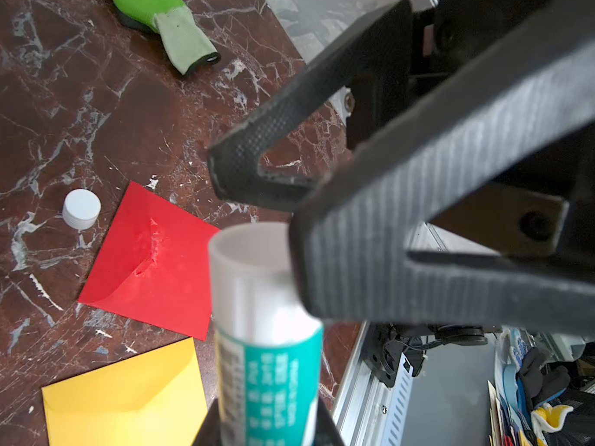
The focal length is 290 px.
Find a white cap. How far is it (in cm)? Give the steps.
Location: (81, 208)
Edge pixels: (73, 228), (88, 190)
Size in the image = √((88 − 73)² + (228 − 190)²) = 41 px
True size ≈ 3.0 cm
Depth = focal length × true size ÷ size in the image = 290 × 3.0 ÷ 41 = 21.2 cm
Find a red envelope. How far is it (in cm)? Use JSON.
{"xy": [152, 263], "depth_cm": 26.0}
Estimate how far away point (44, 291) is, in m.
0.212
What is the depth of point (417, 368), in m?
0.474
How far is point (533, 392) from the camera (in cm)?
65.5
